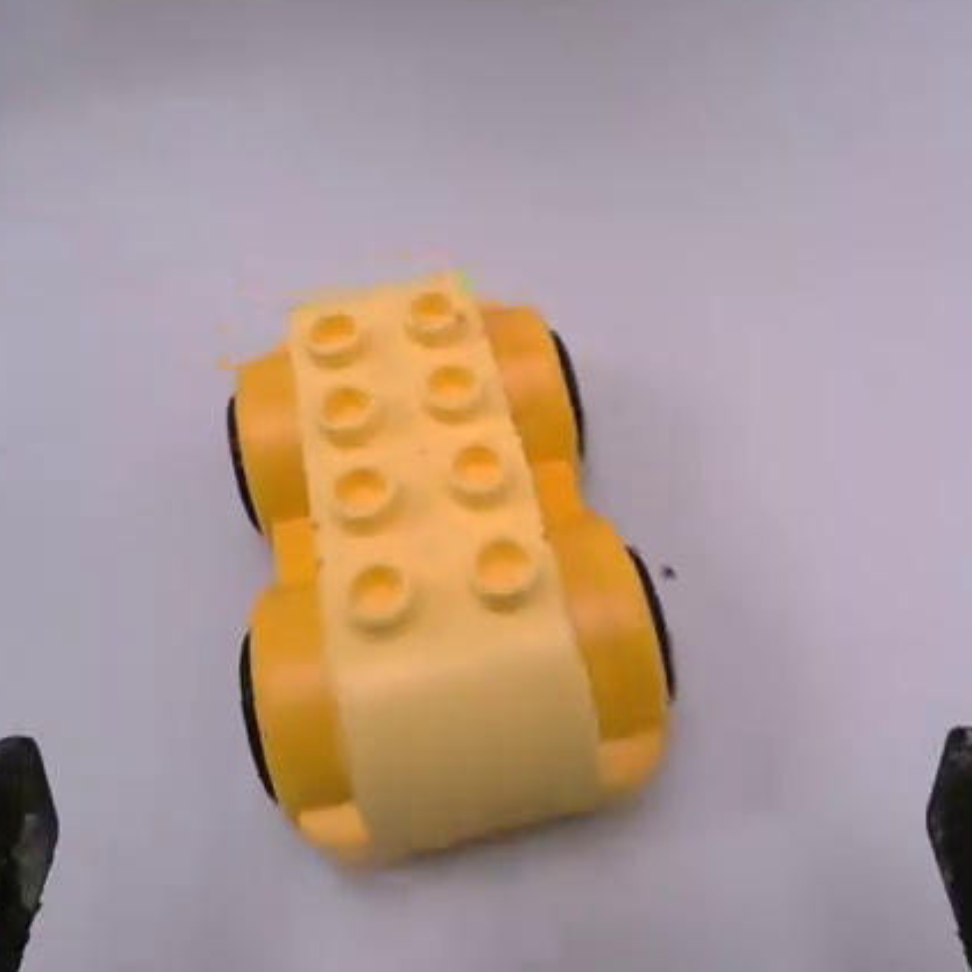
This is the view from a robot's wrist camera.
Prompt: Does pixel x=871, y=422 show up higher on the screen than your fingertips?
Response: yes

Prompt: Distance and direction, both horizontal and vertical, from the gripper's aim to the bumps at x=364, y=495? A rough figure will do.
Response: left by 0.02 m, up by 0.01 m

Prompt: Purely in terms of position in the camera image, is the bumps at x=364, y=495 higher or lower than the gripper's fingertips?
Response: higher

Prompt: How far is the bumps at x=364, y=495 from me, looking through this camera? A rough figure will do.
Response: 0.13 m

